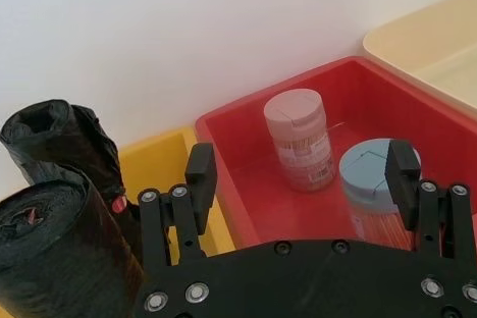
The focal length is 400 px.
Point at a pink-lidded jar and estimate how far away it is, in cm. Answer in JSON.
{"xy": [299, 139], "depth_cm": 33.5}
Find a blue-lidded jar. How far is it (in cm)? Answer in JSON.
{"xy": [373, 180], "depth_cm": 24.1}
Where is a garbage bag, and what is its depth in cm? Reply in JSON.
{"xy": [42, 277], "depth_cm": 13.4}
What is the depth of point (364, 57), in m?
0.43
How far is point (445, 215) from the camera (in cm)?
14.7
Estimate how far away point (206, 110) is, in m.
0.40
